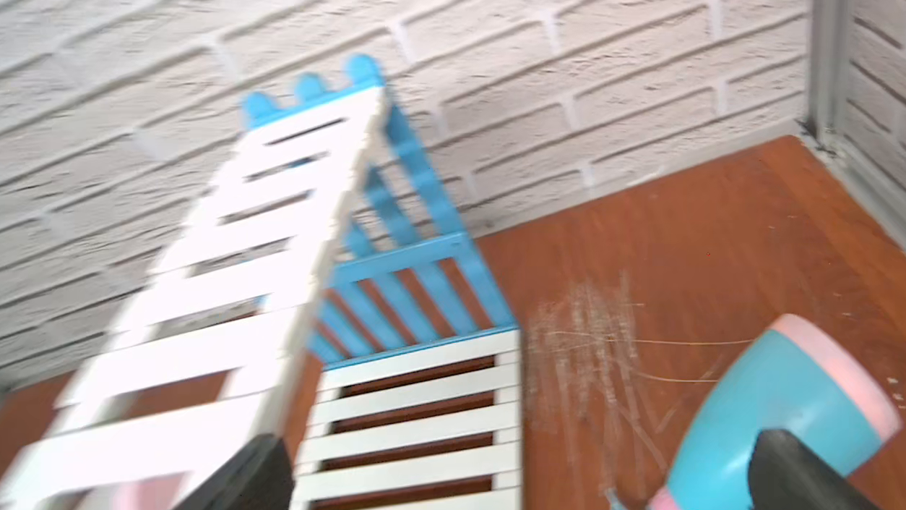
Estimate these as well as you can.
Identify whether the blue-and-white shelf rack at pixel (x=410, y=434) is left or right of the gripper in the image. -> The lateral correction needed for the blue-and-white shelf rack at pixel (x=410, y=434) is to the left.
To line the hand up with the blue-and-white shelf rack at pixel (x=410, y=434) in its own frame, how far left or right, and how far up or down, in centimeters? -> Aligning the claw with the blue-and-white shelf rack at pixel (x=410, y=434) in the gripper frame takes 10.6 cm to the left and 29.9 cm down.
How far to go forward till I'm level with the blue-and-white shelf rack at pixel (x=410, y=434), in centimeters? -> To be level with the blue-and-white shelf rack at pixel (x=410, y=434), the gripper must still advance 23.7 cm.
